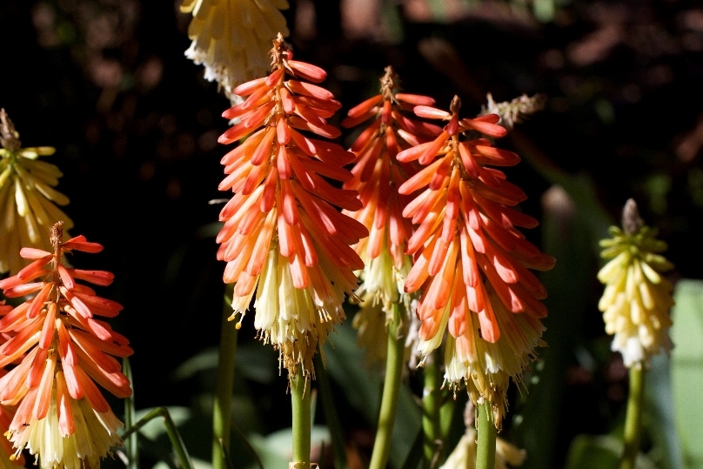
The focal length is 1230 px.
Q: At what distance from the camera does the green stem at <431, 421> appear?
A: ~0.553 meters
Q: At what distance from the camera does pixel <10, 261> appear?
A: ~0.549 meters
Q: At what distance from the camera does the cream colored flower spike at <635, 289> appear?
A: ~0.598 meters
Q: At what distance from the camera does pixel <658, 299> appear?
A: ~0.598 meters
